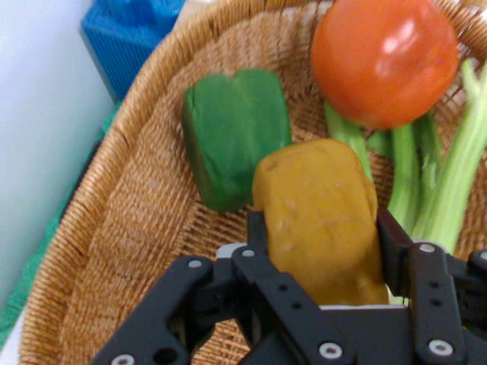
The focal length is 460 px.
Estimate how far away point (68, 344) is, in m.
0.25
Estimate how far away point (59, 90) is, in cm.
53.1
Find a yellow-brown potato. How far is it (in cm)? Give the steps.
Position in the image: (315, 195)
Edge pixels: (267, 230), (375, 218)
Size in pixels = sqrt((375 - 267)^2 + (230 - 218)^2) = 109 px
Physical size ≈ 4.2 cm
Depth = focal length * physical size / size in pixels = 460 * 4.2 / 109 = 17.7 cm
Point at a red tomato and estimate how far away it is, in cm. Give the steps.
Position in the image: (384, 55)
Edge pixels: (312, 64), (458, 64)
Size in pixels = 458 - 312 = 146 px
Physical size ≈ 8.7 cm
Depth = focal length * physical size / size in pixels = 460 * 8.7 / 146 = 27.4 cm
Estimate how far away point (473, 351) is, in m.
0.10
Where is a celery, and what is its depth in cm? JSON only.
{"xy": [444, 209], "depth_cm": 26.7}
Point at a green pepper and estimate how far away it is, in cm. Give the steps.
Position in the image: (236, 119)
Edge pixels: (227, 77), (248, 203)
Size in pixels = sqrt((248 - 227)^2 + (203 - 77)^2) = 128 px
Physical size ≈ 7.9 cm
Depth = focal length * physical size / size in pixels = 460 * 7.9 / 128 = 28.4 cm
